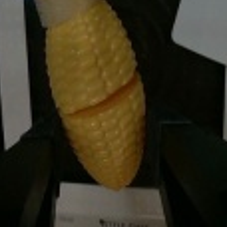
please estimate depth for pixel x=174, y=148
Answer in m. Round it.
0.11

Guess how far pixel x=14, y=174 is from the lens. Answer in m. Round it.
0.09

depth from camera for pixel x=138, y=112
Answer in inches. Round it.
5

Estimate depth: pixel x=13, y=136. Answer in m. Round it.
0.19

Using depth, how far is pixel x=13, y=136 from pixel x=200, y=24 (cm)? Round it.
12

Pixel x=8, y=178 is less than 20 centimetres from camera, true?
Yes.

